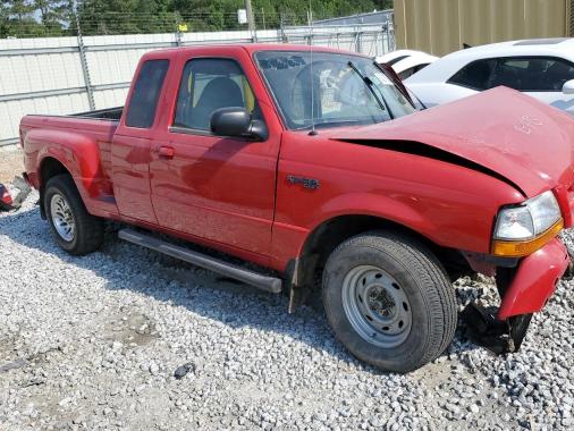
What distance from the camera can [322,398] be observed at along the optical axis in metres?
3.31

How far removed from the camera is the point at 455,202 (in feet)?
9.66

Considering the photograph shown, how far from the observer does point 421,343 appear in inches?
126

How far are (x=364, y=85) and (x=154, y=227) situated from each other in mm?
2032

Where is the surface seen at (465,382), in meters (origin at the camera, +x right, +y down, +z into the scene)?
(1.00, 0.94, 3.26)

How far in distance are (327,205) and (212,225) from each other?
43.4 inches

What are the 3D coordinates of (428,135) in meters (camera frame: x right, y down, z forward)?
(0.78, -0.44, 3.21)

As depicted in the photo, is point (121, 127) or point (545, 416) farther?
point (121, 127)

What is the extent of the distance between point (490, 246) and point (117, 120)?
3.67 m

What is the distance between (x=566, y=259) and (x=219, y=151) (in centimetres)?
226

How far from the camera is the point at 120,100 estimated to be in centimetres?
1586

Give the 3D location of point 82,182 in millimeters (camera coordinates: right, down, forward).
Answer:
(-1848, -302, 5416)

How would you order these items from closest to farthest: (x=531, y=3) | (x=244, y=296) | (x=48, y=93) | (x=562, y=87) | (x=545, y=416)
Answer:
1. (x=545, y=416)
2. (x=244, y=296)
3. (x=562, y=87)
4. (x=531, y=3)
5. (x=48, y=93)

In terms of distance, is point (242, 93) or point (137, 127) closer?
point (242, 93)

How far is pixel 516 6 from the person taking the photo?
1022 centimetres

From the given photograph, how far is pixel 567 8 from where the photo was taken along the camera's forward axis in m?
9.85

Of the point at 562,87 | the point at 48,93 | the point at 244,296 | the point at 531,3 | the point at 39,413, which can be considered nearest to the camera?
the point at 39,413

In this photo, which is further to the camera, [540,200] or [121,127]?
[121,127]

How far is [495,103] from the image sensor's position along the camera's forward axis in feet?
12.8

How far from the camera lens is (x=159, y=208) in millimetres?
4658

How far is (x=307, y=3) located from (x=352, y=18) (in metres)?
25.5

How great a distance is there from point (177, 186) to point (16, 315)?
1.73 metres

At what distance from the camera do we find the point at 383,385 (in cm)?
331
